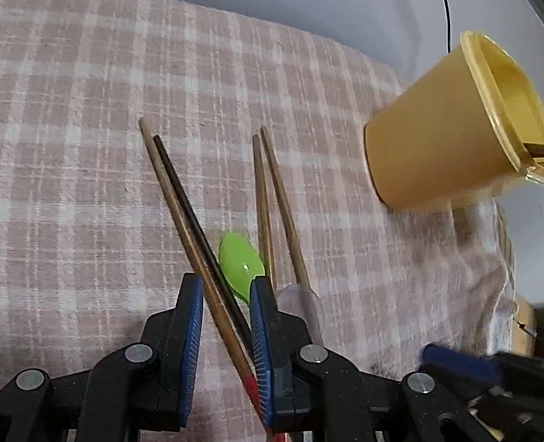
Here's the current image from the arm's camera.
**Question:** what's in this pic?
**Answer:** A black gripper reaching over some thin sticks and spoon-like utensils on a woven-patterned surface, with a yellow container off to the right.

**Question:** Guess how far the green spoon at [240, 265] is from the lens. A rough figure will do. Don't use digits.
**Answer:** twenty-one centimetres

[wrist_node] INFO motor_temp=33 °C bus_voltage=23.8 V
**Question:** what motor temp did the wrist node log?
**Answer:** 33 °C

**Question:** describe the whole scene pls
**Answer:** Several thin brown and dark sticks lie on a pale, woven-patterned surface with a curved edge, along with a green spoon-shaped piece and a greyish one. A yellow container is at the upper right, with crumpled pale fabric beyond the edge. Black gripper parts come in from the bottom.

